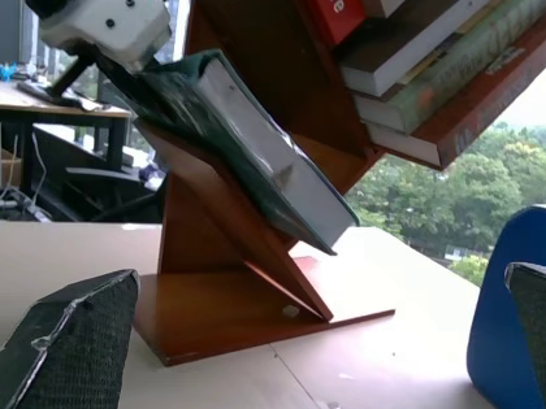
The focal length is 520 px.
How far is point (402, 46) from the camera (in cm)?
39.8
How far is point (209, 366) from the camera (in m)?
0.415
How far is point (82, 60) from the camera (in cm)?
38.2
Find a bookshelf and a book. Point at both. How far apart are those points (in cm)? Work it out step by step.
Bookshelf: at (243, 297), depth ≈ 52.7 cm
Book: at (243, 136), depth ≈ 33.4 cm
Gap in the image plane ≈ 13.2 cm
Depth gap = 52.7 − 33.4 = 19.3 cm
Distance = √(gap in the image plane² + depth gap²) = √(13.2² + 19.3²) = 23.4 cm
